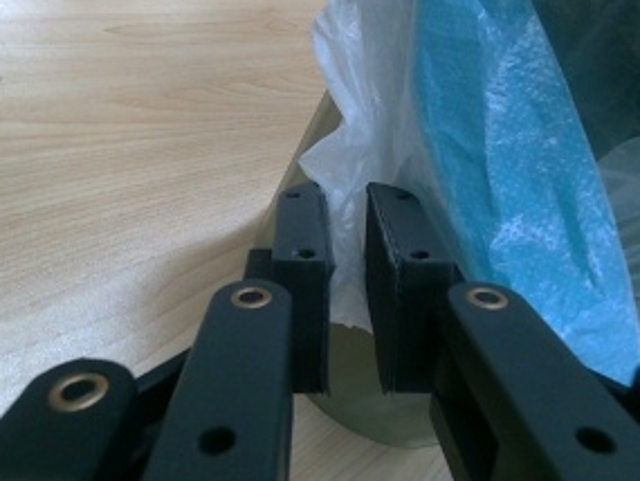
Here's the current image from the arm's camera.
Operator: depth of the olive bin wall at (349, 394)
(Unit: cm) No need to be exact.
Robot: 20cm.
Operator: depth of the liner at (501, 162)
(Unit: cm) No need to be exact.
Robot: 10cm.
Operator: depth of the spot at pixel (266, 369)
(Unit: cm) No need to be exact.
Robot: 6cm.
